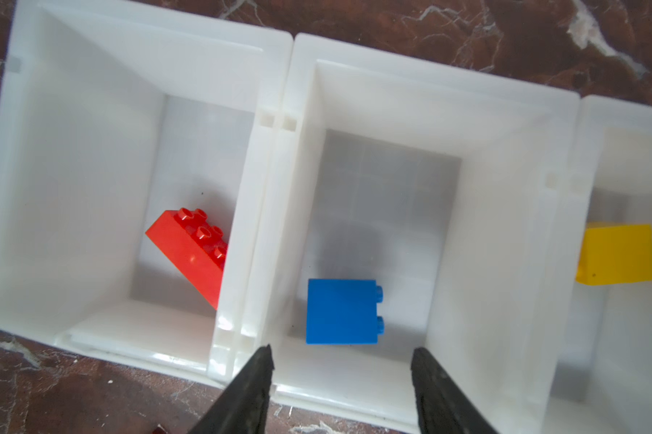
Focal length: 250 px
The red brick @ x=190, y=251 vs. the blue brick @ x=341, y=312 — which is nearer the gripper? blue brick
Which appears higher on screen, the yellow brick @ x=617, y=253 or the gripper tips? the yellow brick @ x=617, y=253
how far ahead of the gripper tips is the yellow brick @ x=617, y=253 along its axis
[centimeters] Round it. 6
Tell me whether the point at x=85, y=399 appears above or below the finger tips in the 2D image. below
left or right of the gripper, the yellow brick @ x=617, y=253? right
